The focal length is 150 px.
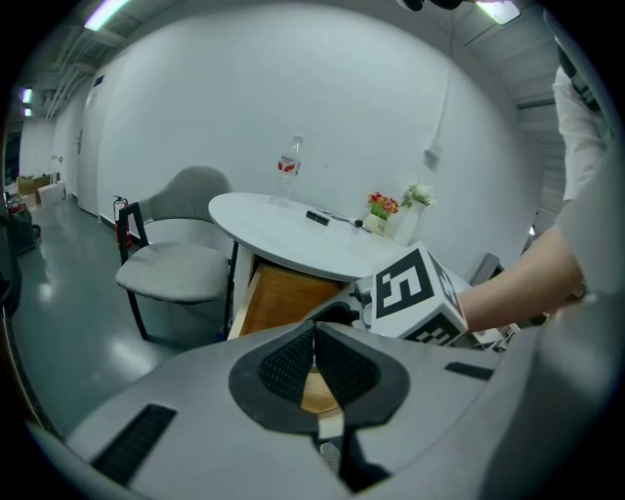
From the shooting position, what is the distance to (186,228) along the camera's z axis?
0.802 metres

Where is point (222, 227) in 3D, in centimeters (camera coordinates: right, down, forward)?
(-13.7, -3.5, 20.3)

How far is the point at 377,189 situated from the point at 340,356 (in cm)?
82.5

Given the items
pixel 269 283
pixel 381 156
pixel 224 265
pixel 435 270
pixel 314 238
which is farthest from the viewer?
pixel 381 156

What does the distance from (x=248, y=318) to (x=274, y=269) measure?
0.462 feet

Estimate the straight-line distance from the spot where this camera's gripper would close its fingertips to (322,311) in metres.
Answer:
0.098

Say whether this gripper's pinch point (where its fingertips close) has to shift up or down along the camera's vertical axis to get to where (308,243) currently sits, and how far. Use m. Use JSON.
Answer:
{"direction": "up", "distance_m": 0.064}

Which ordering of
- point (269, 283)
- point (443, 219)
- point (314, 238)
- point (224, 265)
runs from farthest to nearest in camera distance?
point (443, 219), point (224, 265), point (269, 283), point (314, 238)

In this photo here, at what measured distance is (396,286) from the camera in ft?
0.366

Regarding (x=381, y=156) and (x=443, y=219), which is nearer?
(x=381, y=156)

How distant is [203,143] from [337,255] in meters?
0.976

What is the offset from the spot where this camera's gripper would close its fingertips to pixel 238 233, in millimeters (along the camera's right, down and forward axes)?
(-115, -77, 91)

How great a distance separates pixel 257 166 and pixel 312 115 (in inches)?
14.97

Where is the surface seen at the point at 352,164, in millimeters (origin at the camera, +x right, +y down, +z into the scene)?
(202, -436, 678)

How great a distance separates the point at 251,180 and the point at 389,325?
0.836 meters

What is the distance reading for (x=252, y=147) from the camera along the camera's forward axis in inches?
25.30

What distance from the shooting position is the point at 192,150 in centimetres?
62.9

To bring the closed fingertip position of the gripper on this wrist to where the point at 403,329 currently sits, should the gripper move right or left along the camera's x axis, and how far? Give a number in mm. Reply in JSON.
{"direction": "right", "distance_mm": 53}

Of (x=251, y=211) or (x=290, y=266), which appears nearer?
(x=290, y=266)

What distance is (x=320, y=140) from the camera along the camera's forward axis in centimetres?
63.4

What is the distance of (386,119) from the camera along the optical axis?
574 millimetres

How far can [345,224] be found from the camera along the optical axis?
2.017 ft

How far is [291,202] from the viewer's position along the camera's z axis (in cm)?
61.3

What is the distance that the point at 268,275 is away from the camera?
15.02 inches

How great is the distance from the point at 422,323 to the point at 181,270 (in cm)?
69.2

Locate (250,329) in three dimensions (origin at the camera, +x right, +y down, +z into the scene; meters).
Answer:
(-0.145, 0.187, 0.305)
